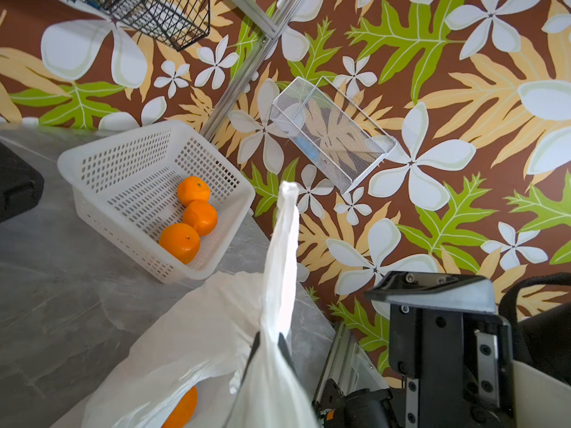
<question>Range to pixel 124,297?</question>
<answer>35.8 centimetres.</answer>
<question>What distance separates the white perforated basket near 134,148 from the camera?</question>
<answer>Depth: 44.9 centimetres.</answer>
<question>What is the direct line distance between pixel 264,199 and the white perforated basket near 134,148?</question>
<answer>Around 42.1 centimetres, point to point.</answer>
<question>Please tell me whether pixel 437,380 or pixel 209,78 is farther from the camera.</question>
<answer>Farther: pixel 209,78</answer>
